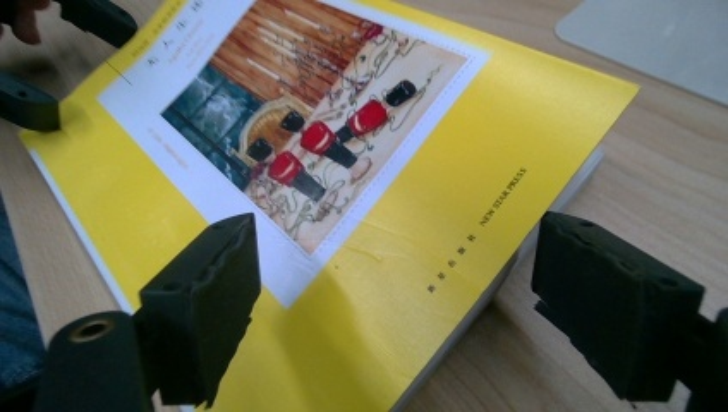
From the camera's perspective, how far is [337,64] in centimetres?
14.4

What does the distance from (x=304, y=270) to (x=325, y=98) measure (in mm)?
65

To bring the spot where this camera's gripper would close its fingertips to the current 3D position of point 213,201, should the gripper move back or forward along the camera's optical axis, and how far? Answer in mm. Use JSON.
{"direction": "forward", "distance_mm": 25}

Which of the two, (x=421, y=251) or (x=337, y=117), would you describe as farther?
(x=337, y=117)

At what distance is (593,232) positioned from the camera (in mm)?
76

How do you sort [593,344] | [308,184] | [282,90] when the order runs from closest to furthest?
[593,344], [308,184], [282,90]

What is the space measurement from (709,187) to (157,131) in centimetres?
21.0

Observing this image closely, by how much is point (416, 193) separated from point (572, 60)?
0.108 metres

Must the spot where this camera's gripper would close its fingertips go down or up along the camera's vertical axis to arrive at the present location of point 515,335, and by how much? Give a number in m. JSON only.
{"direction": "down", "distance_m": 0.030}

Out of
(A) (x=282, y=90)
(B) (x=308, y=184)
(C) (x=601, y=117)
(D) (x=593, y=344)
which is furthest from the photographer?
(A) (x=282, y=90)

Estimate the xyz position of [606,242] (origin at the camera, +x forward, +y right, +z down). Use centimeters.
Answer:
(7.1, 4.7, 0.7)

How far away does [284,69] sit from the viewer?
15.2 cm

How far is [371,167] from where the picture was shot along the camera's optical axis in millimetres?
120

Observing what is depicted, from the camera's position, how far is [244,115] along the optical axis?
0.489ft

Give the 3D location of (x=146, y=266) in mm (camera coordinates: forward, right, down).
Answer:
(135, -78, 22)

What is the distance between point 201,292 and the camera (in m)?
0.061

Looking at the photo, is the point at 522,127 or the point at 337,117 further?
the point at 337,117

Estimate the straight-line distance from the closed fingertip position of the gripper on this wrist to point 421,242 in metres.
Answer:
0.011

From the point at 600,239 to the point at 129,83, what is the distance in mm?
207

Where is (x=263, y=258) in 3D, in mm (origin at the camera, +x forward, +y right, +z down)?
(119, -32, 16)

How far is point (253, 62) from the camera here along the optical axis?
0.160m

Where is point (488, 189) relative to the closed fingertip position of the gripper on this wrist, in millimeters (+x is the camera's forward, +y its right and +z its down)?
(-8, 26, -13)

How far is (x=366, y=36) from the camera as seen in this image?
0.144 meters

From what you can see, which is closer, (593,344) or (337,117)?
(593,344)

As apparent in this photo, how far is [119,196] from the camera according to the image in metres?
0.154

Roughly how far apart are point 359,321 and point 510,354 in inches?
1.81

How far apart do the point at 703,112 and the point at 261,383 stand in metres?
0.177
